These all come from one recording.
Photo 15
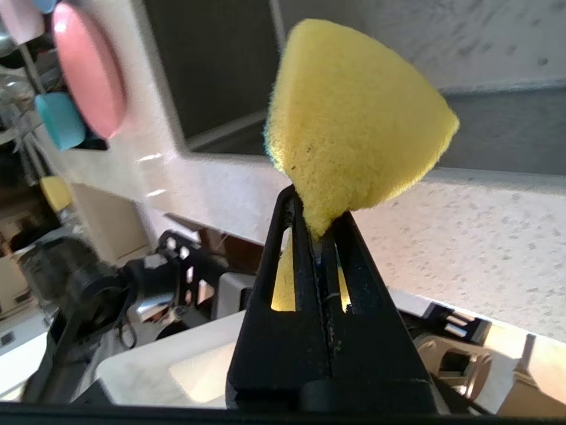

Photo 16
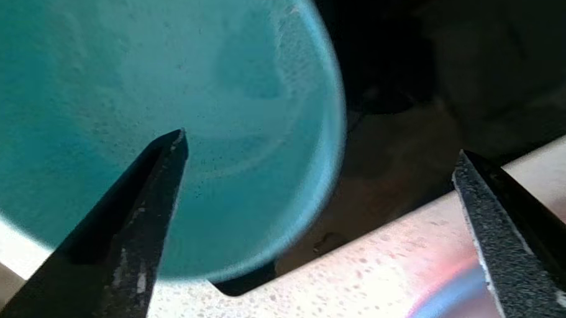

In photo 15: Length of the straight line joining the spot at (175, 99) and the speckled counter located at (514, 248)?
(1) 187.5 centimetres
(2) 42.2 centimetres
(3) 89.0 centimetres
2
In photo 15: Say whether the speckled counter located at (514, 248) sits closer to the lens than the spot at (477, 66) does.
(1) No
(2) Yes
2
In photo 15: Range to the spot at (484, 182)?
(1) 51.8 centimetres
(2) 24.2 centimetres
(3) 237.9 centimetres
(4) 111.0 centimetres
2
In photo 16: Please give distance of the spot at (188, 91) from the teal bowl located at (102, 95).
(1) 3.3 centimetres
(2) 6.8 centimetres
1
